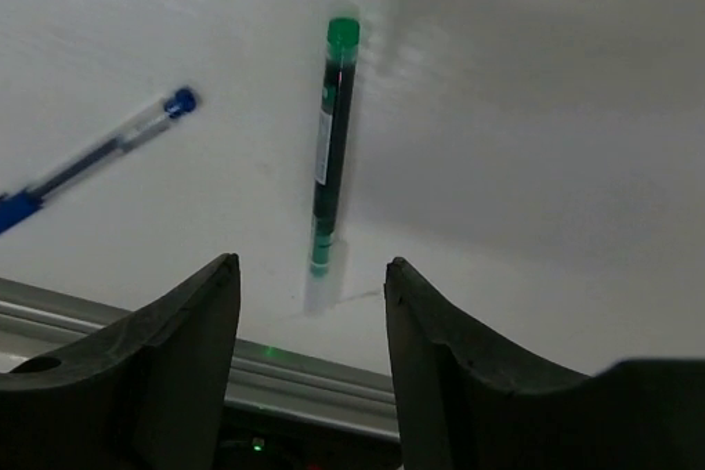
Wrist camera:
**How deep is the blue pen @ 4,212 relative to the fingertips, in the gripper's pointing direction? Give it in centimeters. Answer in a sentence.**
Ignoring sideways offset, the blue pen @ 4,212 is ahead of the fingertips along the gripper's axis by 5.2 centimeters.

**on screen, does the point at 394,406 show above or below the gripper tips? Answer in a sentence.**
The point at 394,406 appears below the gripper tips in the image.

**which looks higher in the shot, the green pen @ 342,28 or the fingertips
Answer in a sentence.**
In the shot, the green pen @ 342,28 appears higher than the fingertips.

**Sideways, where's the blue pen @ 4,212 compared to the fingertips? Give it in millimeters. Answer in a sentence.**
Measured sideways from the fingers, the position of the blue pen @ 4,212 is 125 millimeters left.

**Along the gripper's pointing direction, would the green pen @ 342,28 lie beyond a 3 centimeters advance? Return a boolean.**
true

